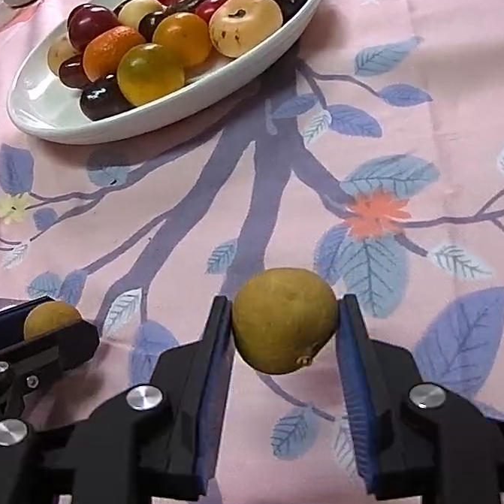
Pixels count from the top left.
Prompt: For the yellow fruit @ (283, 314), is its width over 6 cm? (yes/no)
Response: no

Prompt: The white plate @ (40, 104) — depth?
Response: approximately 31.6 cm

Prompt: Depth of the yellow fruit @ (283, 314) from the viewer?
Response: approximately 10.6 cm

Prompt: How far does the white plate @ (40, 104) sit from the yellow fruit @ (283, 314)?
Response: approximately 30.0 cm

